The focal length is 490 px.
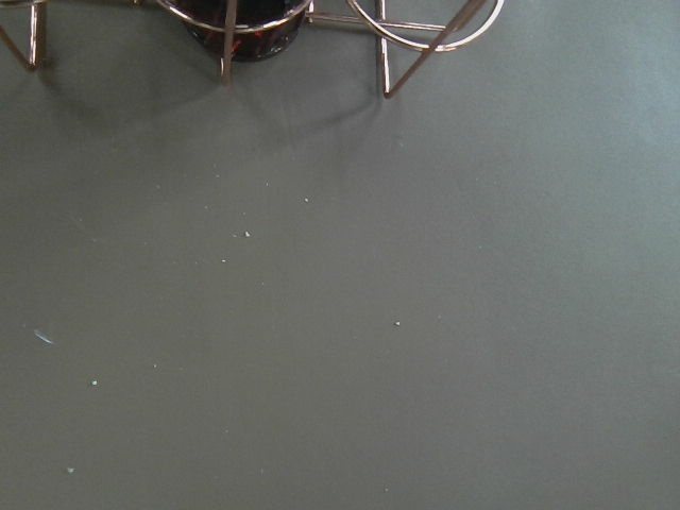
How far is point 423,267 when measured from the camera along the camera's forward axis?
28.1 centimetres

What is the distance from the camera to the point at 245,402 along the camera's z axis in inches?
9.86

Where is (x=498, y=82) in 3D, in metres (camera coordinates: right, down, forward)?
(0.097, -0.108, 0.304)

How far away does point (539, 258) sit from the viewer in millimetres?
301

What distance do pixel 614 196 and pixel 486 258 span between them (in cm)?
10.4

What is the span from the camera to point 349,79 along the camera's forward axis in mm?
279

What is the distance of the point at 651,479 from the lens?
310 millimetres

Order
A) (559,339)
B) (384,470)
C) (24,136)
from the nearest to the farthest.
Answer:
(24,136) → (384,470) → (559,339)

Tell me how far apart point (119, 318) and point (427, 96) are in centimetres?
20.7

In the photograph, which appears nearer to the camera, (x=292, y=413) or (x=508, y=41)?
(x=292, y=413)

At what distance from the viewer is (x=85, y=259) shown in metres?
0.236

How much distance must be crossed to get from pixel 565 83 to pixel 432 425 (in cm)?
22.9

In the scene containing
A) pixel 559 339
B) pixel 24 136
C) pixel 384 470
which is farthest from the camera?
pixel 559 339

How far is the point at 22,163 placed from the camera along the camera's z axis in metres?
0.233

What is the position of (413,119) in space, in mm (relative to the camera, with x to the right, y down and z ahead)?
(43, -80, 287)

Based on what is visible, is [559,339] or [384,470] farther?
[559,339]

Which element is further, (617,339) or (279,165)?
(617,339)

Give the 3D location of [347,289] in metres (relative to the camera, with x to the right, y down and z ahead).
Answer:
(0.004, 0.017, 0.269)

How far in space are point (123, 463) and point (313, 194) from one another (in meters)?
0.162

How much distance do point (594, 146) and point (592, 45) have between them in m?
0.069

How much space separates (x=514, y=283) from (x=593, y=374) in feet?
0.254

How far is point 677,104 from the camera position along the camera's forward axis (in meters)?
0.339

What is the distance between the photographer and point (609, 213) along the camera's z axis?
12.46 inches
